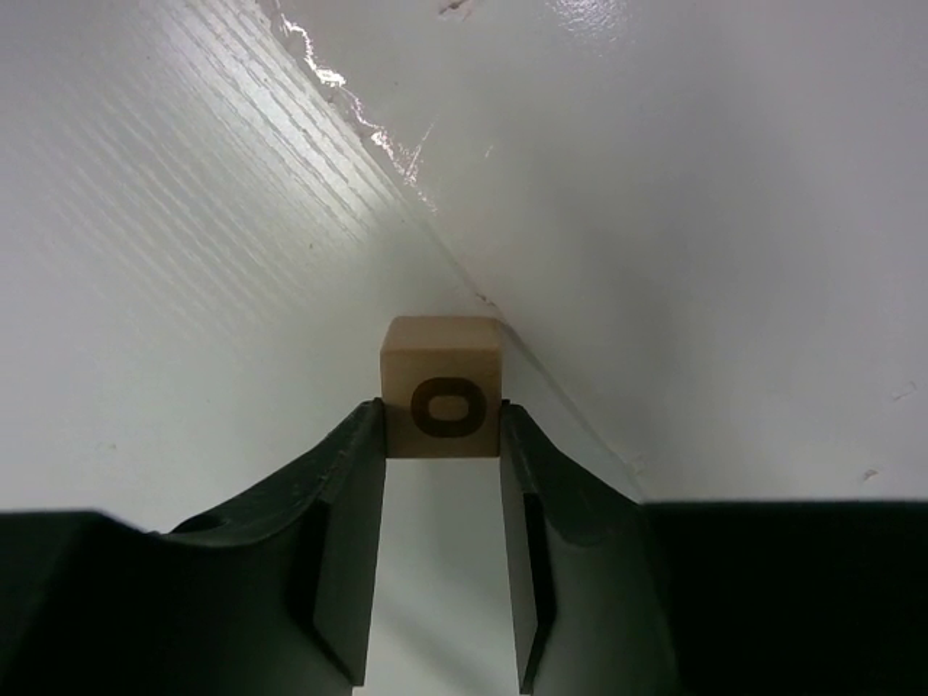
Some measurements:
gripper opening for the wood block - 1.1 inches.
